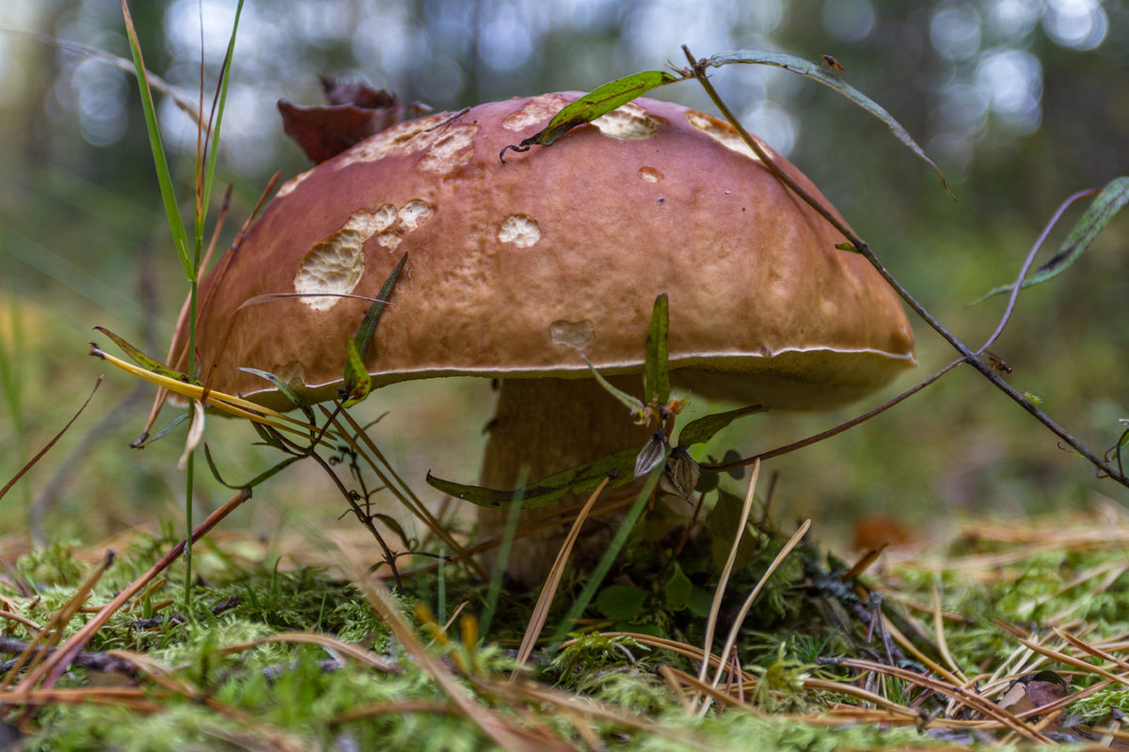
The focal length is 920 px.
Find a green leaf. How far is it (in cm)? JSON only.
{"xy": [832, 84], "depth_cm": 16.7}
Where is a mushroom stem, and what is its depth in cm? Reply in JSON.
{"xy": [548, 450], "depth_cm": 20.2}
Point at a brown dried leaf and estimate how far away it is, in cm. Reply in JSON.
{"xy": [340, 117], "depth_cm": 20.2}
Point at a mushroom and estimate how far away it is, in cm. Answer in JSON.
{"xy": [552, 280], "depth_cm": 15.0}
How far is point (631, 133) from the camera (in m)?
0.17
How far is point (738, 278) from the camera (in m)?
0.15
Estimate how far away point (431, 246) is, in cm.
15.7
